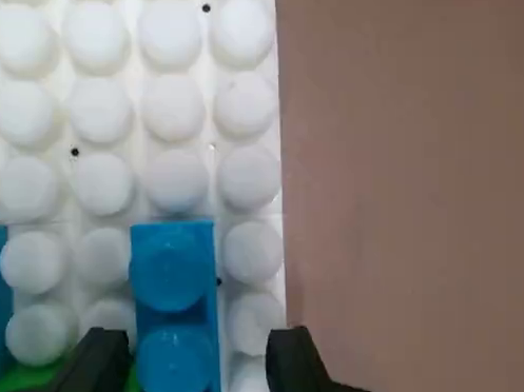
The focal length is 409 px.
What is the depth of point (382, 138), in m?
0.211
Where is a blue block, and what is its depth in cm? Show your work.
Pixel: (172, 315)
Edge pixels: (137, 344), (220, 340)
Size in pixels = √((220 - 137)² + (344 - 340)²) = 83 px
Actual size ≈ 2.9 cm
Depth = focal length × actual size / size in pixels = 409 × 2.9 / 83 = 14.3 cm
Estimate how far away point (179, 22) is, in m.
0.169
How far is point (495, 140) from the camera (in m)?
0.213
